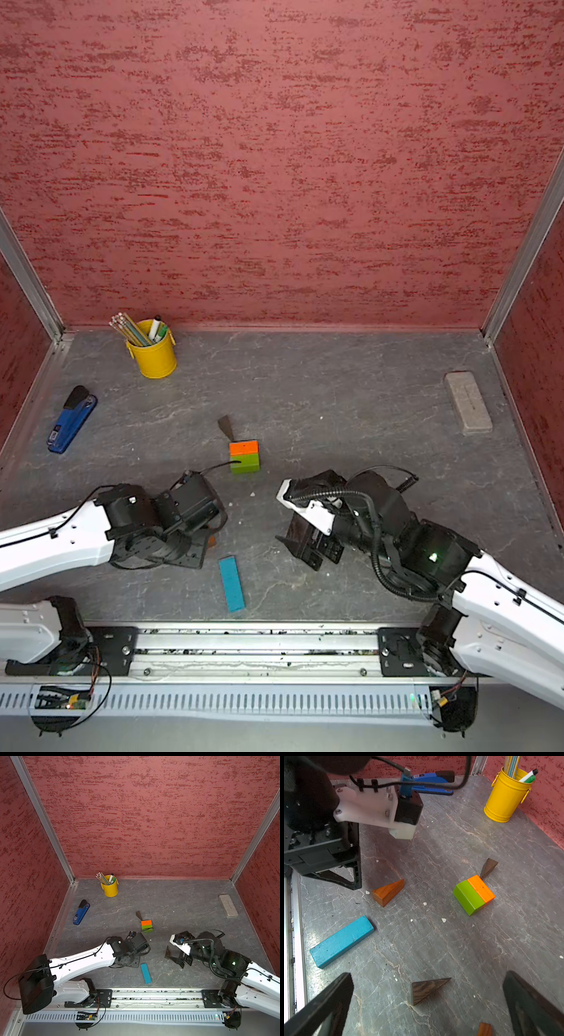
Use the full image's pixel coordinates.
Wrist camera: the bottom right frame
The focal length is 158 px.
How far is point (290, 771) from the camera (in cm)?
11.9
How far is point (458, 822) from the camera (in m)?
0.48
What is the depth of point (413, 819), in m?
0.19
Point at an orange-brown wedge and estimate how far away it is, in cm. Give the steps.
Pixel: (389, 892)
Edge pixels: (374, 900), (402, 888)
Size in the image = sqrt((402 - 374)^2 + (900 - 888)^2) = 30 px
True size: about 5.9 cm
Distance from the camera = focal length * true size / size in the image = 158 * 5.9 / 30 = 31.1 cm
